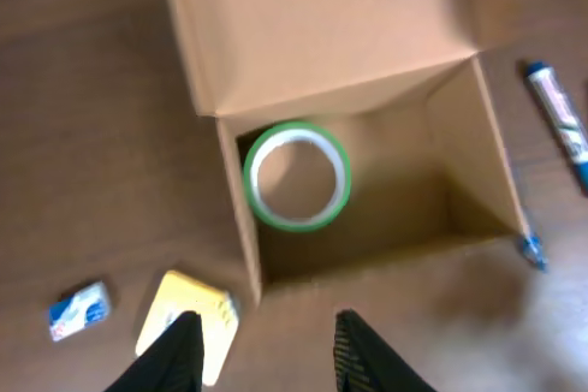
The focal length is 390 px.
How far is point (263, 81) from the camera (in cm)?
27.5
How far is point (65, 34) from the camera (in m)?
0.393
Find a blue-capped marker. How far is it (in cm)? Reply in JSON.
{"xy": [541, 76], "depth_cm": 35.6}
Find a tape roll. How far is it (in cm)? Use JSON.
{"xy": [287, 132], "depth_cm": 32.7}
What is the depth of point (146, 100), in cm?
38.5
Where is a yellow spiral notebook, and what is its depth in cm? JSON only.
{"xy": [183, 295], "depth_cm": 35.5}
